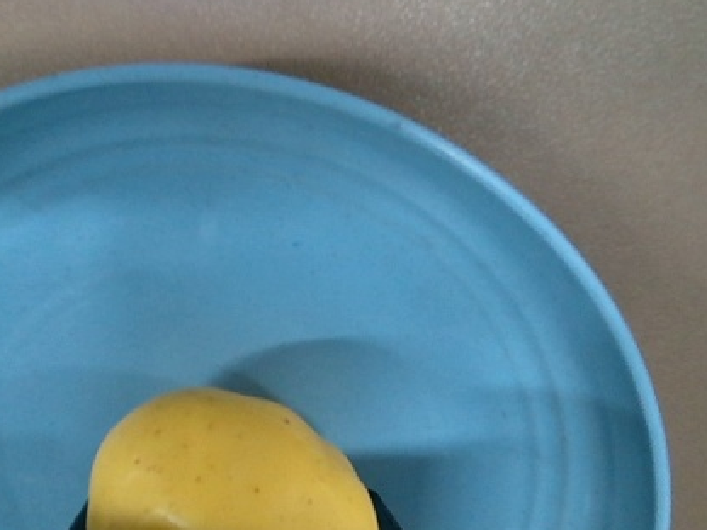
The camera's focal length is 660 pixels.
(1) Range to the spot at [332, 194]? (in cm) Answer in a sentence.
Solution: It's 13.7cm away.
(2) Range to the spot at [459, 226]? (in cm) Answer in a sentence.
Solution: It's 13.8cm away.
(3) Range to the spot at [322, 111]? (in cm) Answer in a sentence.
Solution: It's 12.7cm away.
(4) Range to the spot at [294, 498]? (in cm) Answer in a sentence.
Solution: It's 11.7cm away.
